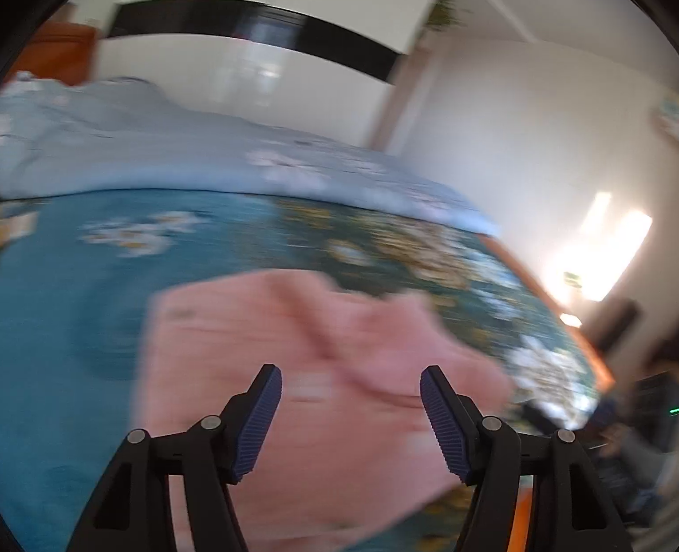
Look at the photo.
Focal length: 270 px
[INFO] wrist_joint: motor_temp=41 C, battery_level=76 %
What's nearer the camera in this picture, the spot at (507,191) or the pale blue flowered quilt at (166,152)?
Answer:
pale blue flowered quilt at (166,152)
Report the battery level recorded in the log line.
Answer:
The battery level is 76 %.
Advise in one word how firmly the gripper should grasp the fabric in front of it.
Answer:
Gently
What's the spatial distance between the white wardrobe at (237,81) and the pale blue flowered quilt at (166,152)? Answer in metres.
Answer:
1.28
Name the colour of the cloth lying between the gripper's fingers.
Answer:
Pale pink
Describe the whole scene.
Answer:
A two-fingered black gripper is held over a bed with a pink piece of fabric on a teal flowered cover. A pale blue flowered quilt lies across the far side, with glossy white and black panels behind it. Bright light falls on the pale wall at the right, and the picture is somewhat blurred.
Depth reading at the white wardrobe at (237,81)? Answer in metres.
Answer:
1.36
